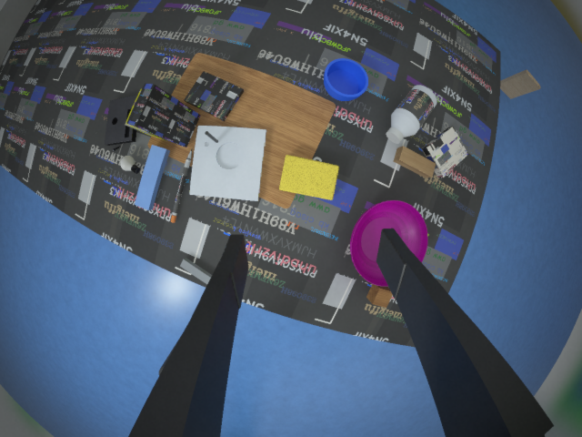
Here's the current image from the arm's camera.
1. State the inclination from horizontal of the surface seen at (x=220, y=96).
0°
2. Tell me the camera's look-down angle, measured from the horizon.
83°
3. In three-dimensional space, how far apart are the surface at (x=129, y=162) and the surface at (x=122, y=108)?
123 mm
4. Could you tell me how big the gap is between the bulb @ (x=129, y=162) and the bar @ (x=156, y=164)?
13 mm
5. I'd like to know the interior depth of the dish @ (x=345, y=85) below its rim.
32 mm
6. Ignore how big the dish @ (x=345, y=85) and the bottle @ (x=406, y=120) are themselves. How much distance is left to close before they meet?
65 mm
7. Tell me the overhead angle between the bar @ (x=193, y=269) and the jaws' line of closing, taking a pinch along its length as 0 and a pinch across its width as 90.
35°
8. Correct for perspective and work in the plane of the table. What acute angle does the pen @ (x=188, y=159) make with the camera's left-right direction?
73°
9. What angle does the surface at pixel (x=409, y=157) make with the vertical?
89°
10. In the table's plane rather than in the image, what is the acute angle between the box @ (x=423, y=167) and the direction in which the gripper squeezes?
22°
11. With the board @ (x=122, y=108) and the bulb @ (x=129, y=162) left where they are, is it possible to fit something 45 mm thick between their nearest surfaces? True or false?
False
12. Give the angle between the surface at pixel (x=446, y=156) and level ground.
0°
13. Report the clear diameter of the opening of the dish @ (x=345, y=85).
72 mm
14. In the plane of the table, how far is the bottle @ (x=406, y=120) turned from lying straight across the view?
50°
